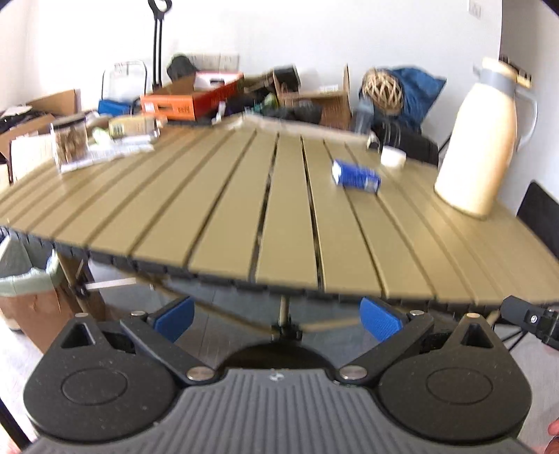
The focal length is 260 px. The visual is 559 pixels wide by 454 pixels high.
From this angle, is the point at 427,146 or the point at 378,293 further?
the point at 427,146

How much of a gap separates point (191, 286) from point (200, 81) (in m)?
0.826

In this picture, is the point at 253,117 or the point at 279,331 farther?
the point at 253,117

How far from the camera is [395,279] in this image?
0.240 meters

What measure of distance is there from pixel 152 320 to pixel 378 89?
1.170 m

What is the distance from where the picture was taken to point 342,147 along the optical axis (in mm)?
652

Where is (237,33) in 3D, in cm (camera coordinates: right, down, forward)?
(-19.2, -93.4, 94.7)

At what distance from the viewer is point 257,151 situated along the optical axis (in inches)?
20.38

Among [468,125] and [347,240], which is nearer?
[347,240]

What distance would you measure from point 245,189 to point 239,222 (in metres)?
0.087

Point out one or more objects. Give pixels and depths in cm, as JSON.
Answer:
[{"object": "table", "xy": [209, 223], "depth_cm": 28.3}, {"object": "blue can", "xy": [356, 177], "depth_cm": 41.6}, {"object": "jug", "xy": [479, 139], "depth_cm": 35.2}]

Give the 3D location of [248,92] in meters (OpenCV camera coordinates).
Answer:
(-0.127, -0.589, 0.971)

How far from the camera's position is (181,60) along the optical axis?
0.952 metres

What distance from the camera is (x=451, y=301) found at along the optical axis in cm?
21.8

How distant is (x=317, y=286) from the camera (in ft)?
0.729

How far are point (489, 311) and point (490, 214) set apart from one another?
35.4 centimetres

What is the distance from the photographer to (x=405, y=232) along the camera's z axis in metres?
0.321

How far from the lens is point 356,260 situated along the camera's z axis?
26.0 cm
